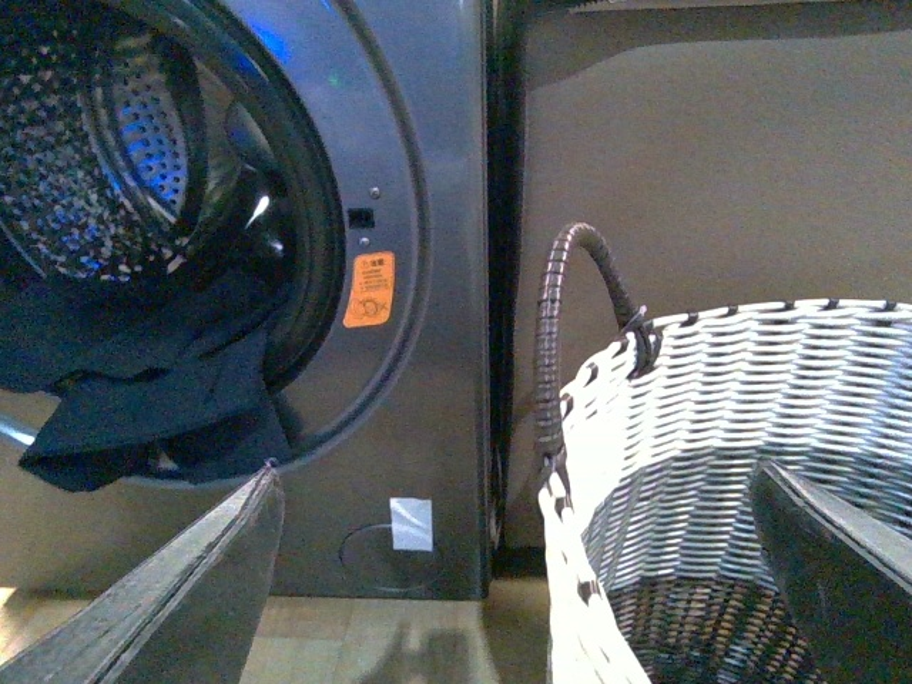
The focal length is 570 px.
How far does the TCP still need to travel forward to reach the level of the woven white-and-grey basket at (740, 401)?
Roughly 0.217 m
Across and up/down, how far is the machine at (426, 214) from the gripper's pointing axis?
0.027 m to the left; 0.035 m down
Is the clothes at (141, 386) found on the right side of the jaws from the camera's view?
No
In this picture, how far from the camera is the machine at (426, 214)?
Roughly 0.354 m
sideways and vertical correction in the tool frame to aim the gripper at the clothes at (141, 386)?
0.262 m to the left; 0.183 m down
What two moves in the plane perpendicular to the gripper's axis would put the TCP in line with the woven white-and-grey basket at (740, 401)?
0.170 m to the right; 0.137 m down
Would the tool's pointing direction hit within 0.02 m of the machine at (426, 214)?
No
